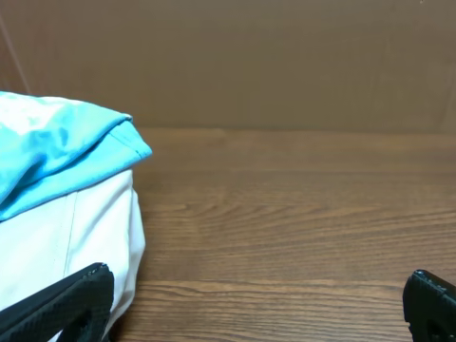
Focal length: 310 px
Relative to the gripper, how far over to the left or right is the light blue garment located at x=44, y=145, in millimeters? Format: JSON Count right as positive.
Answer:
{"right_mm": -188}
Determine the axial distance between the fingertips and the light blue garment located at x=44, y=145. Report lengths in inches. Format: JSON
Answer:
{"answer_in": 6.9}
